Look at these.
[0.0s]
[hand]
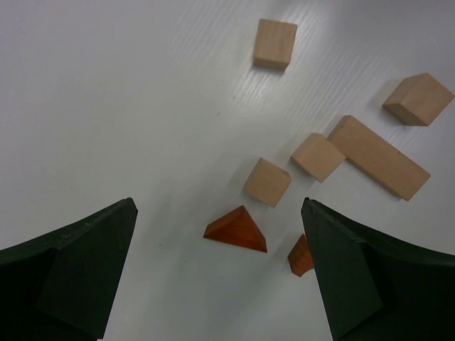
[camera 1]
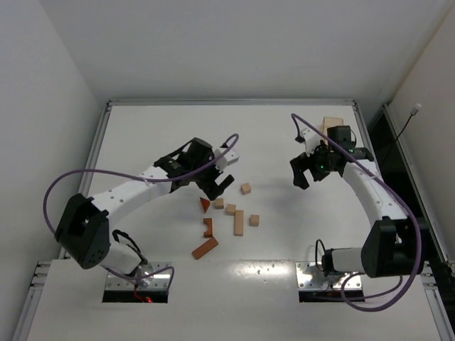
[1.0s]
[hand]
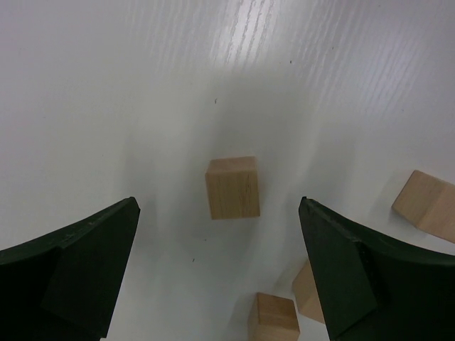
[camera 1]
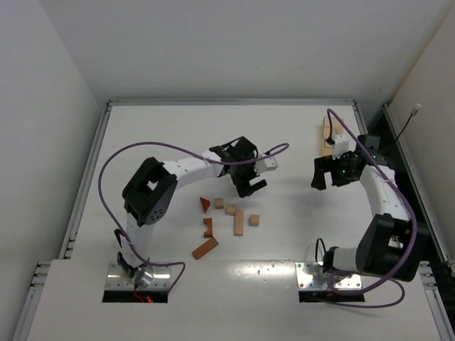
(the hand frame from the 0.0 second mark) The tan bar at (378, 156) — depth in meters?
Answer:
0.236 m
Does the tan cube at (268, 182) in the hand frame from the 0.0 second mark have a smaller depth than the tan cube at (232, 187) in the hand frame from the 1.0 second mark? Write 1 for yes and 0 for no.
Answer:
0
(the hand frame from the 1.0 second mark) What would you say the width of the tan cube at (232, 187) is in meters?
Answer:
0.029 m
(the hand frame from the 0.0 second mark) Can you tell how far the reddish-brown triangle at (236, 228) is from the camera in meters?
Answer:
0.243 m
